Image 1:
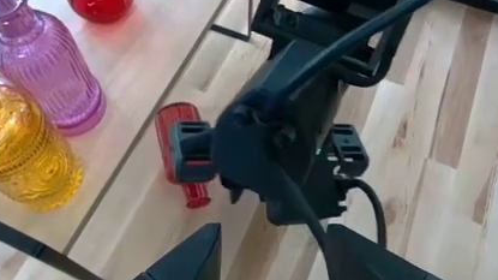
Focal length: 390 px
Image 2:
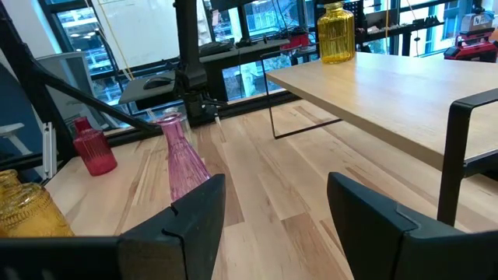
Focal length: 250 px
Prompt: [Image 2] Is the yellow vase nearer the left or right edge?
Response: Right.

